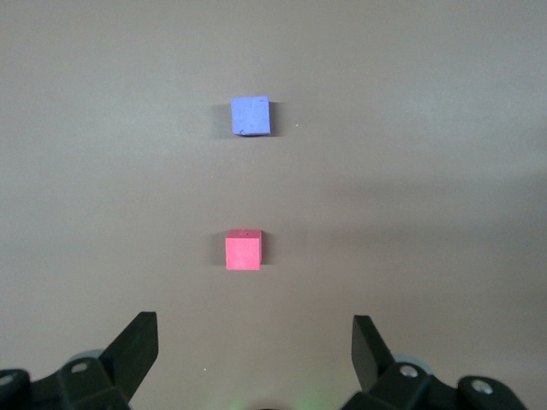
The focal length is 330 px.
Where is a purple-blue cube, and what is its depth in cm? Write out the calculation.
Location: (249, 110)
Opposite edges: (249, 96), (251, 135)
Apparent size = √((251 - 249)² + (135 - 96)²) = 39 px
Real size ≈ 6.2 cm
Distance = focal length × real size / apparent size = 330 × 6.2 / 39 = 52.5 cm
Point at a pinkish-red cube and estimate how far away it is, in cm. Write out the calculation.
Location: (244, 243)
Opposite edges: (243, 229), (243, 269)
Apparent size = 269 - 229 = 40 px
Real size ≈ 7.5 cm
Distance = focal length × real size / apparent size = 330 × 7.5 / 40 = 61.9 cm
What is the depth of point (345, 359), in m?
0.686
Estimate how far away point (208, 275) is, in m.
0.657
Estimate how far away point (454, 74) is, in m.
0.583
